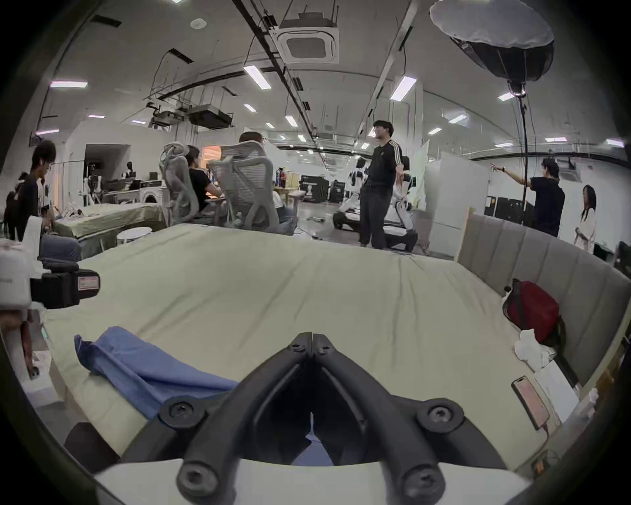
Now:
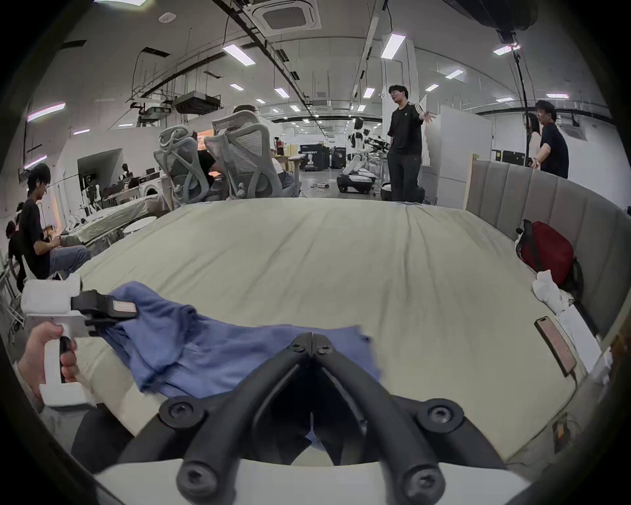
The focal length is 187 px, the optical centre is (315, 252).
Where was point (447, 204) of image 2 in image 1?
[439, 250]
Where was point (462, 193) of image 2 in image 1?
[454, 238]
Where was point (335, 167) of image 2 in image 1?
[332, 201]
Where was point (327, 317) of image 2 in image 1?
hidden
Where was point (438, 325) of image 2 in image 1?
[417, 393]
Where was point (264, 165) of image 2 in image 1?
[265, 197]
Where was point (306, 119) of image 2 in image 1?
[310, 150]
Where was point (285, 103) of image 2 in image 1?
[293, 131]
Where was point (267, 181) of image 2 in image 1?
[265, 214]
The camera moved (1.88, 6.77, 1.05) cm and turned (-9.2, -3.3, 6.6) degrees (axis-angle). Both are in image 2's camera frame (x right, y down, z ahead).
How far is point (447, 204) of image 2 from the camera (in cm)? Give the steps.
Match in image 1: (439, 250)
Lens distortion: too large to triangulate
Depth by eye ≈ 252.4 cm
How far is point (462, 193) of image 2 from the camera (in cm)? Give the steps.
Match in image 1: (454, 238)
Lens distortion: too large to triangulate
Depth by eye ≈ 235.0 cm
